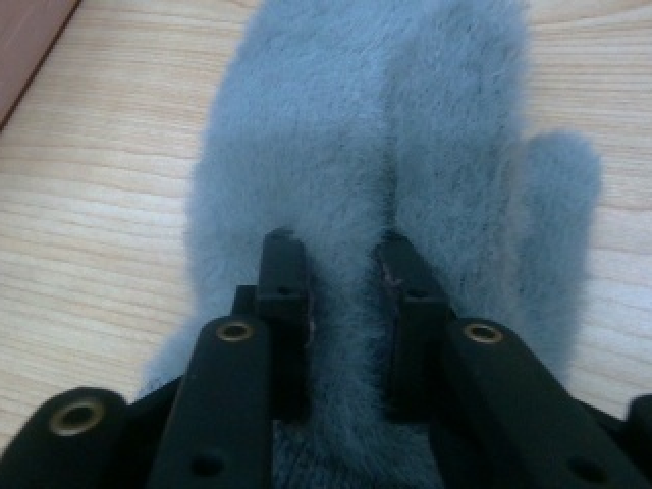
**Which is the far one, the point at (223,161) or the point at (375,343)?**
The point at (223,161), it's more distant.

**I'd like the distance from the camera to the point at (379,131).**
Depth: 0.120 meters.

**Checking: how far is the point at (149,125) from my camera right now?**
I'd say 0.194 meters.

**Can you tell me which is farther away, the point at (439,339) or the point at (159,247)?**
The point at (159,247) is deeper.

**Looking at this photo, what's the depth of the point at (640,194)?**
The depth is 0.150 meters.

